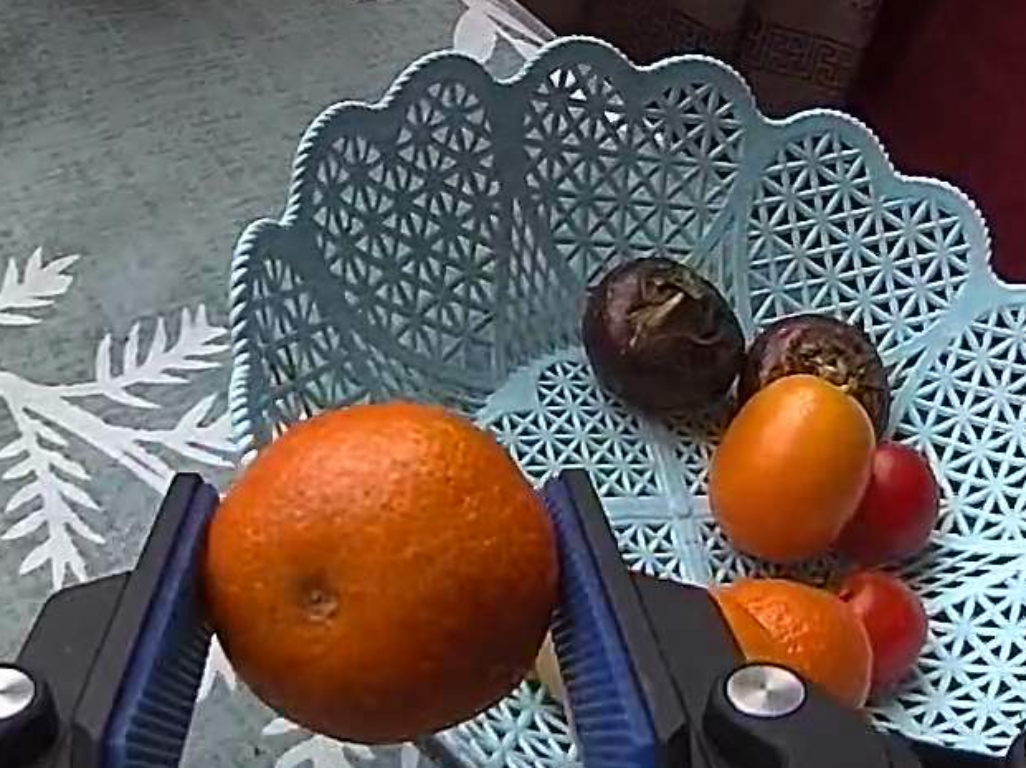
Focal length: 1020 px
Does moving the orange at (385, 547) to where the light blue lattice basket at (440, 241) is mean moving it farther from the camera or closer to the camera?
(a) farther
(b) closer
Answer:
a
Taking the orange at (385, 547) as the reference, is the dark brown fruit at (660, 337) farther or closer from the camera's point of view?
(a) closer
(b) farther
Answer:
b
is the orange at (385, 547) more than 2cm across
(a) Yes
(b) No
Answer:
a
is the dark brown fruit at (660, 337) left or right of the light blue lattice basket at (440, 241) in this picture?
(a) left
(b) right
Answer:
b
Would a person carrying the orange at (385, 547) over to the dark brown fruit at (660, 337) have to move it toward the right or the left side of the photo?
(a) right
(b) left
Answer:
a
